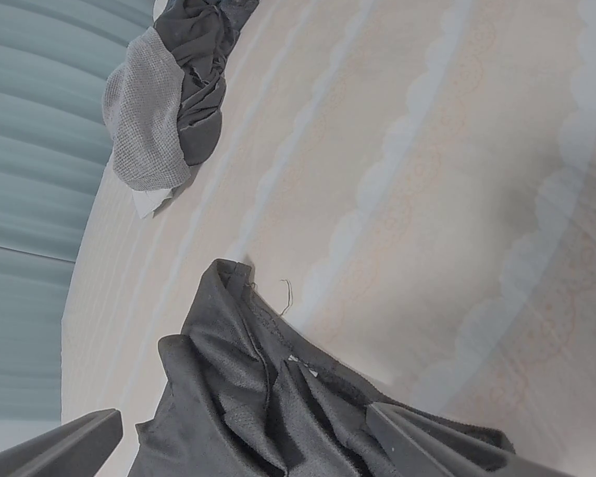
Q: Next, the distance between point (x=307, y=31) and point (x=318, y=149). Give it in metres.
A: 0.135 m
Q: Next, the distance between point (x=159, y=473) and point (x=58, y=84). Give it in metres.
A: 1.512 m
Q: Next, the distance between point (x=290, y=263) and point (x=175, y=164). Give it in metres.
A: 0.172 m
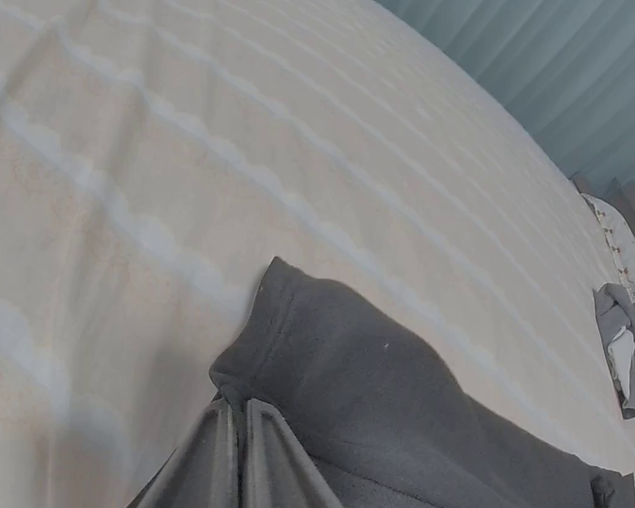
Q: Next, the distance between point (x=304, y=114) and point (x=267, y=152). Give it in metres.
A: 0.073 m
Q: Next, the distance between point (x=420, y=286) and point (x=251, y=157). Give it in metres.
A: 0.144 m
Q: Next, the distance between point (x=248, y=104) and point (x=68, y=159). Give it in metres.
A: 0.138 m
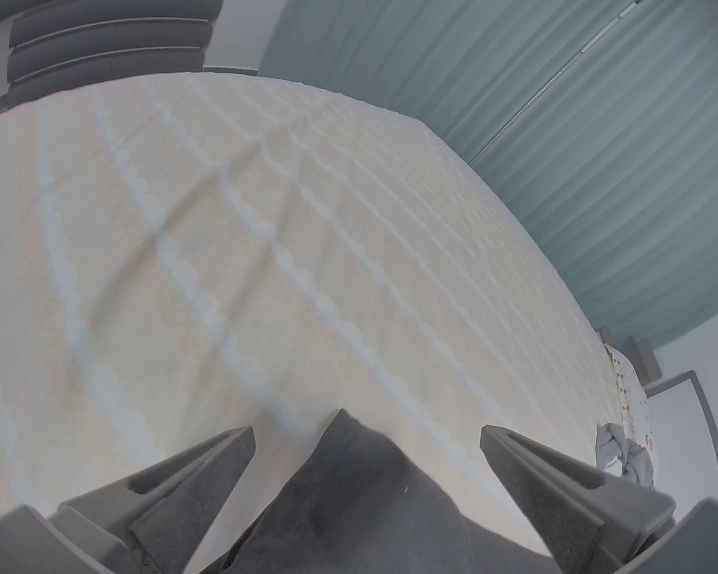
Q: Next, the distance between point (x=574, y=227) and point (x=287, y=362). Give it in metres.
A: 1.498 m
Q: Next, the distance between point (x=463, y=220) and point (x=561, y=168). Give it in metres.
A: 1.004 m
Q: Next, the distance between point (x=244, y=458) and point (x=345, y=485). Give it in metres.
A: 0.065 m
